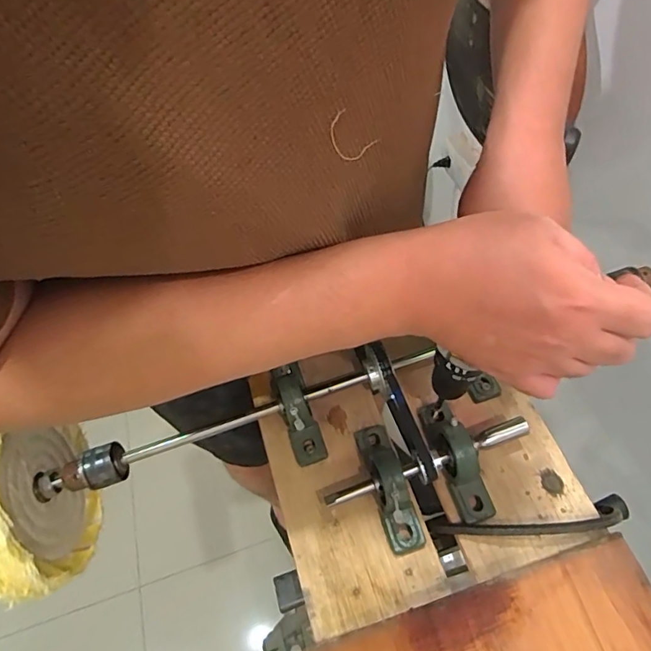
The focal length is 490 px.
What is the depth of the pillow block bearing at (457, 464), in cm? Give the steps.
Endpoints: (433, 404), (483, 523)
Real size ≈ 12.5 cm
Size in the image = sqrt((483 - 433)^2 + (523 - 404)^2) = 129 px
Depth = focal length * real size / size in the image = 490 * 12.5 / 129 = 47.5 cm
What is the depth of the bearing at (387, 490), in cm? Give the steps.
Endpoints: (368, 427), (410, 553)
Real size ≈ 12.8 cm
Size in the image = sqrt((410 - 368)^2 + (553 - 427)^2) = 133 px
Depth = focal length * real size / size in the image = 490 * 12.8 / 133 = 47.2 cm
